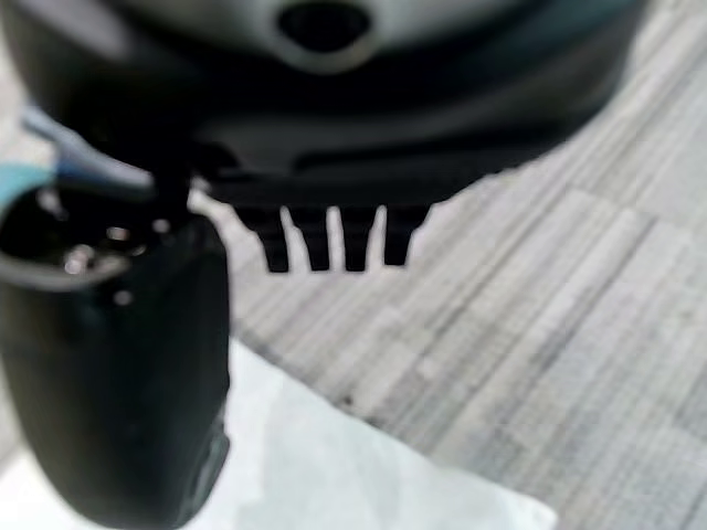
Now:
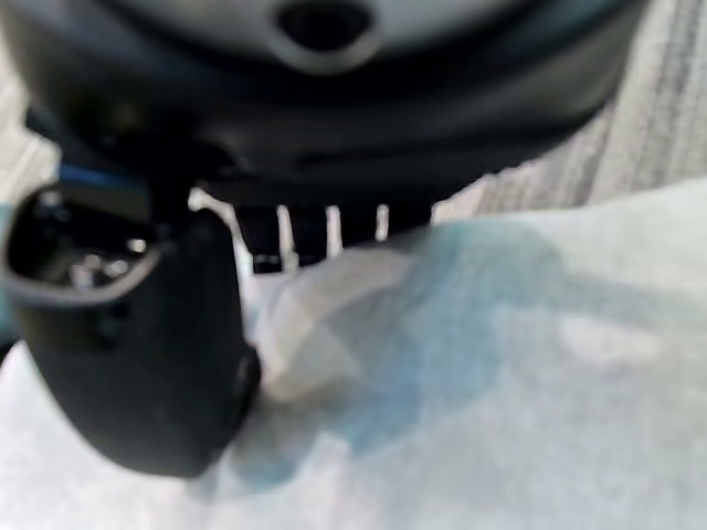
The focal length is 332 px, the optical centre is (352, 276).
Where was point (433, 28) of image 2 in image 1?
on the gripper
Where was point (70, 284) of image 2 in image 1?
on the gripper
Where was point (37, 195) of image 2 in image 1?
on the gripper
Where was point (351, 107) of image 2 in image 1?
on the gripper
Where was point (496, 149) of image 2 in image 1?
on the gripper
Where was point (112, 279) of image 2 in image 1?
on the gripper
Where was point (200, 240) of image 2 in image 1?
on the gripper
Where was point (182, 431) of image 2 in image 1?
on the gripper
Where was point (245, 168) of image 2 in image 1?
on the gripper
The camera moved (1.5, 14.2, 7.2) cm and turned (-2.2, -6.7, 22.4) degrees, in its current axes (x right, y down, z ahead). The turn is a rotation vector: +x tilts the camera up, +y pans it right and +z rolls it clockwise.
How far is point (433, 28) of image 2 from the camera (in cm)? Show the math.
Match in image 1: it moves with the camera, so can't triangulate
Depth by eye: about 4.1 cm
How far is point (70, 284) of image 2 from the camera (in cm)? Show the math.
Match in image 1: it moves with the camera, so can't triangulate
Depth by eye: about 5.5 cm
